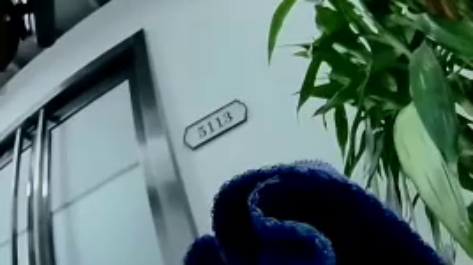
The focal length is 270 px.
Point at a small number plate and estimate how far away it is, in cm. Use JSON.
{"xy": [217, 124], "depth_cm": 98.2}
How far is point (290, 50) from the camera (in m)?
1.056
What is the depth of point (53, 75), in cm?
152.5
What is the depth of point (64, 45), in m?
1.671
